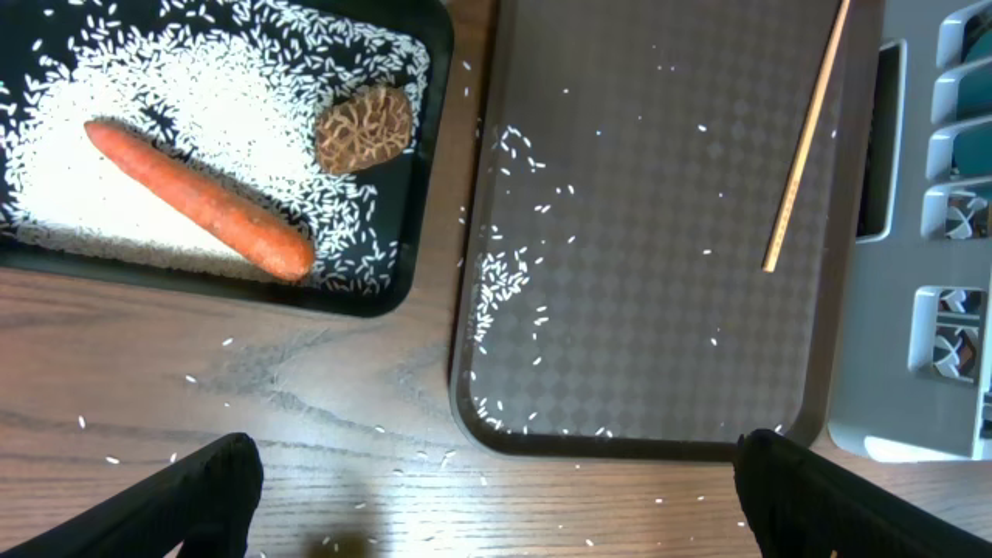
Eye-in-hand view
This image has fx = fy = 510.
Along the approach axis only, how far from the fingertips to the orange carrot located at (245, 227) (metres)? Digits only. 0.187
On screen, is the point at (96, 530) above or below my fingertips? below
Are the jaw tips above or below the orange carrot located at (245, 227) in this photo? below
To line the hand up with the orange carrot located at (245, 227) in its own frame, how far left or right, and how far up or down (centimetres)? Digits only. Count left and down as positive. [13.8, 2.2]
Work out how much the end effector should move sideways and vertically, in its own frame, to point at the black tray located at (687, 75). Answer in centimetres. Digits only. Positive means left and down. [-13.6, -4.6]
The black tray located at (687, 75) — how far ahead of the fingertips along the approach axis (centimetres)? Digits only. 32.1
